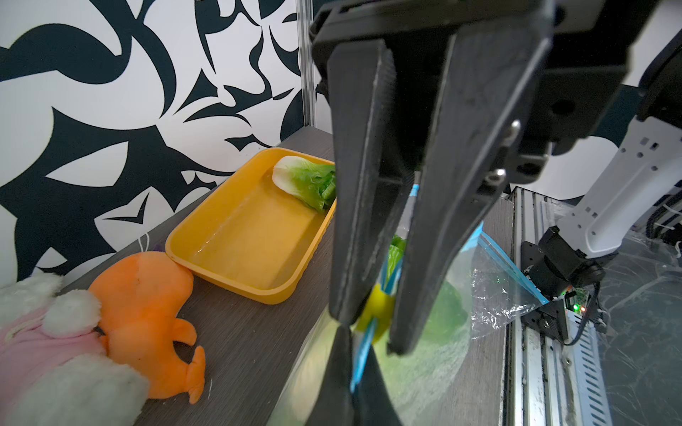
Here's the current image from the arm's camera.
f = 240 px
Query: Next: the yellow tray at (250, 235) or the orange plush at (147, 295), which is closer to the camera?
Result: It looks like the orange plush is nearer.
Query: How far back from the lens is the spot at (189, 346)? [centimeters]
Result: 36.2 centimeters from the camera.
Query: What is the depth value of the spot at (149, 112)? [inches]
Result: 17.8 inches or so.
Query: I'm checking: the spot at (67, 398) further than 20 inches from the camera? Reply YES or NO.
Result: NO
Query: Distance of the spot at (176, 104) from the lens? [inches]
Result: The depth is 19.2 inches.
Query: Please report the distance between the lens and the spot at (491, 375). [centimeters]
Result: I'd say 37.2 centimeters.
